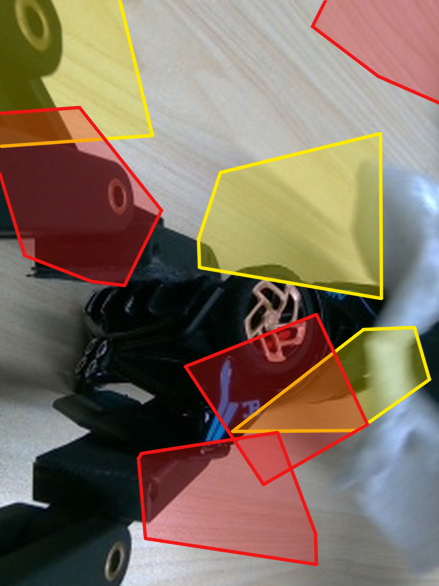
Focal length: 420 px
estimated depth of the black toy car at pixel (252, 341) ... 0.070 m.
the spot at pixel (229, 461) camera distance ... 0.154 m.
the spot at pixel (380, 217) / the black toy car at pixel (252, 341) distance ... 0.047 m.
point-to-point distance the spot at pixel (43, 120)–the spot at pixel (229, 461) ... 0.131 m.
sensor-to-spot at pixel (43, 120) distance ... 0.062 m.
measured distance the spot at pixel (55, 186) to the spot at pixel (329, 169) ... 0.172 m.
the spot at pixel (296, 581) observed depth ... 0.168 m.
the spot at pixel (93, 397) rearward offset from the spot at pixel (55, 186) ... 0.035 m.
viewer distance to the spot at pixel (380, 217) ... 0.096 m.
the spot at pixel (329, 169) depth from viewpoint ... 0.203 m.
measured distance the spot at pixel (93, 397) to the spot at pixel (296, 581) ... 0.139 m.
